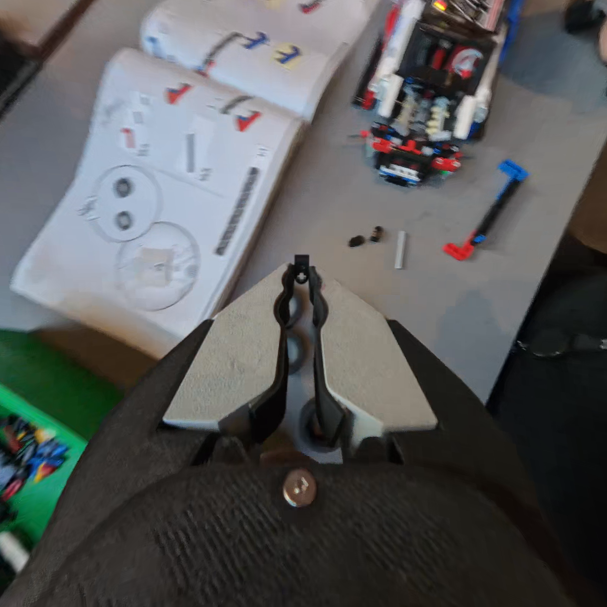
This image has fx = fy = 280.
[request] Depth to the spot at column 381, row 137, please.
[reply] 0.27 m.
[request] Depth to the spot at column 359, row 145, please.
[reply] 0.29 m.
[request] Depth to the spot at column 597, row 118, please.
[reply] 0.30 m.
[request] Depth to the spot at column 506, row 443, please.
[reply] 0.06 m.
[request] Depth to the spot at column 393, row 333, please.
[reply] 0.09 m.
[request] Depth to the spot at column 61, row 300, please.
[reply] 0.27 m.
